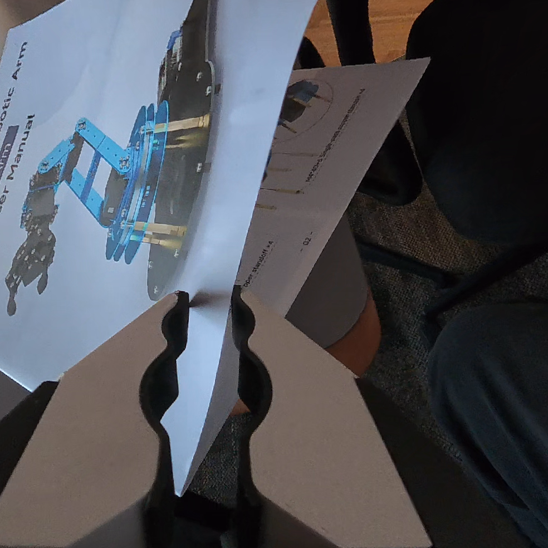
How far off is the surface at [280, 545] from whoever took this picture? Close to 6.5 cm.
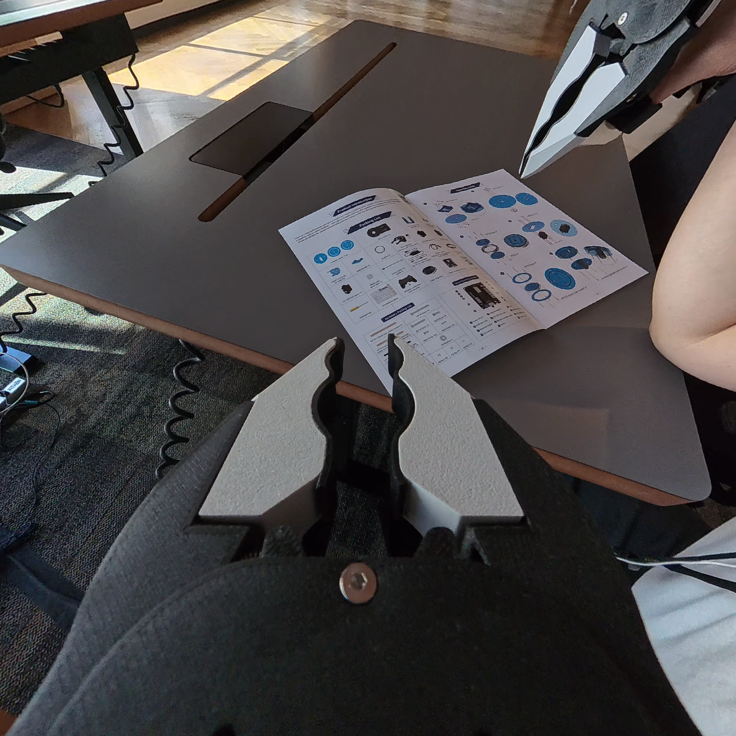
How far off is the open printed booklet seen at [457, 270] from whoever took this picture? Close to 36.0 cm.
